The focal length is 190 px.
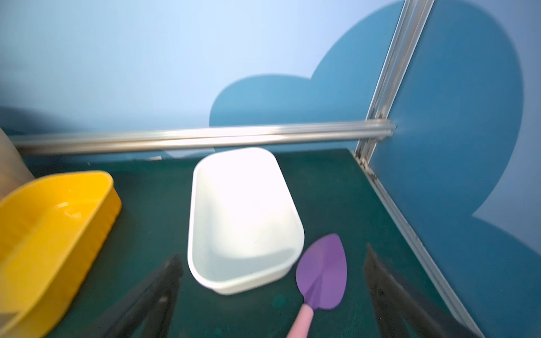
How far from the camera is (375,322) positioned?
0.261 meters

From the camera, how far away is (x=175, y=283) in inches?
3.59

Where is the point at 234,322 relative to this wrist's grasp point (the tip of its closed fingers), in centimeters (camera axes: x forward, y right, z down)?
(16.2, -5.0, 15.5)

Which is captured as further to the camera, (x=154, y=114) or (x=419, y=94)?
(x=154, y=114)

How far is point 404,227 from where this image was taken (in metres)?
0.379

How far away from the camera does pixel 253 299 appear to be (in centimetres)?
27.7

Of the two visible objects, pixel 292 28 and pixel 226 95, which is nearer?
pixel 292 28

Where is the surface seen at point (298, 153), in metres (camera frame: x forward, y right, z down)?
(0.526, 0.079, -0.018)

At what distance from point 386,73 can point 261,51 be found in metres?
0.282

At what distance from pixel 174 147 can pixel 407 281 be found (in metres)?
0.466

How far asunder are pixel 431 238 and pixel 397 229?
0.220 feet

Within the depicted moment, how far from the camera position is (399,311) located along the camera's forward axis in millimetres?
76

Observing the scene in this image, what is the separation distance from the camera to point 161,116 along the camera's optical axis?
426 mm

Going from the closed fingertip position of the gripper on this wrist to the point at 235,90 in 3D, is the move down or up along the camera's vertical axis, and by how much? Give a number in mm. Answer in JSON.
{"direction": "up", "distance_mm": 191}

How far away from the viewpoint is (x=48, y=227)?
353mm

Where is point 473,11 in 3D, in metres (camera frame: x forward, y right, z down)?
(0.279, 0.301, -0.205)

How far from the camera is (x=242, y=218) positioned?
372 mm

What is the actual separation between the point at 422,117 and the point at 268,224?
0.359 m

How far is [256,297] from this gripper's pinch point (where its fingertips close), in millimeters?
230

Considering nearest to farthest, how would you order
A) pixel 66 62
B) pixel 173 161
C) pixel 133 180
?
pixel 66 62, pixel 133 180, pixel 173 161

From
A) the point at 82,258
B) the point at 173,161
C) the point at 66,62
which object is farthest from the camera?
the point at 173,161

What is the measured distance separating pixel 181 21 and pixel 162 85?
0.394 feet

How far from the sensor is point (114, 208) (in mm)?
358

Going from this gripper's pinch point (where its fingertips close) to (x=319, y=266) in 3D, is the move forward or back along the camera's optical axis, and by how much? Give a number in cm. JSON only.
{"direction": "forward", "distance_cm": 20.9}

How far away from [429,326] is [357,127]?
1.458 ft

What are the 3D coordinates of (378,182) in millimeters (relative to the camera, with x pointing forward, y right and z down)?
(491, 280, 54)

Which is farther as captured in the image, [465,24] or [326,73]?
[326,73]
